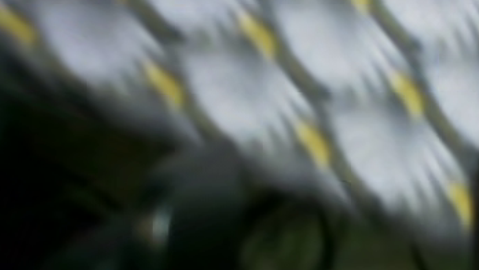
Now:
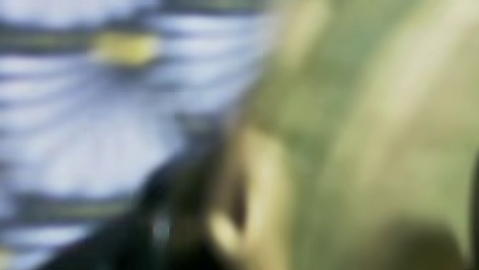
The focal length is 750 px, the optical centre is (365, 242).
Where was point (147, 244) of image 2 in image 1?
on the gripper
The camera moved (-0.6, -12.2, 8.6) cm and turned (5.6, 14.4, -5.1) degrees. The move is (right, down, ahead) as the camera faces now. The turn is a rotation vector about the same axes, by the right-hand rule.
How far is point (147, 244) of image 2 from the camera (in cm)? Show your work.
Same point in image 1: it moves with the camera, so can't triangulate
Depth ~ 8.7 cm
